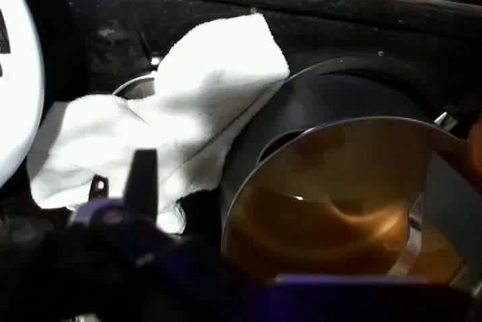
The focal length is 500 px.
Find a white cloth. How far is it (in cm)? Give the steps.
Position in the image: (222, 70)
Opposite edges: (44, 207), (287, 75)
Apparent span = sqrt((287 - 44)**2 + (207 - 75)**2) = 277 px
Physical span ~ 27.4 cm
Depth = focal length * physical span / apparent span = 500 * 27.4 / 277 = 49.5 cm
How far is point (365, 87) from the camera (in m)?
0.447
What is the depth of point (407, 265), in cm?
44.5
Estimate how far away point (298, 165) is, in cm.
43.8
